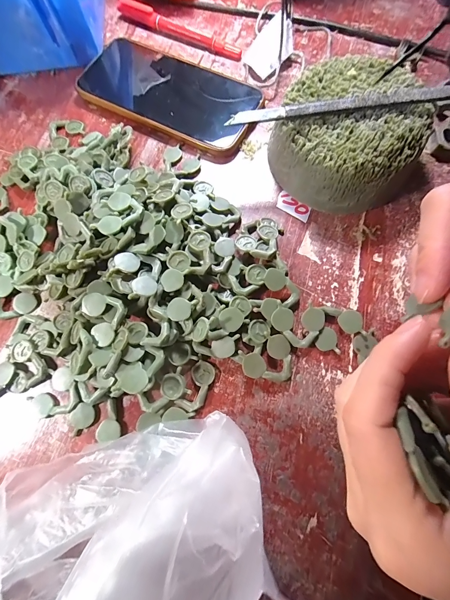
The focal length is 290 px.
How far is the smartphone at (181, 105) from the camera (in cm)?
25.8
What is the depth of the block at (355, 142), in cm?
21.2
